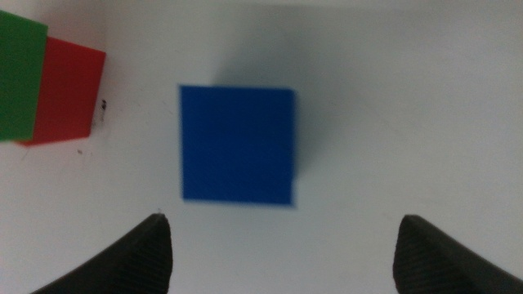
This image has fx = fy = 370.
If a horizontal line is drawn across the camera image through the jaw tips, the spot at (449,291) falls below it.
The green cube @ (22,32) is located 129 mm from the end effector's fingertips.
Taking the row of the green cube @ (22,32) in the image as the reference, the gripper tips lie below it.
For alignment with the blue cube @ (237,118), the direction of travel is left.
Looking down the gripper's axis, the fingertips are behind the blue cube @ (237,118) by 54 mm.
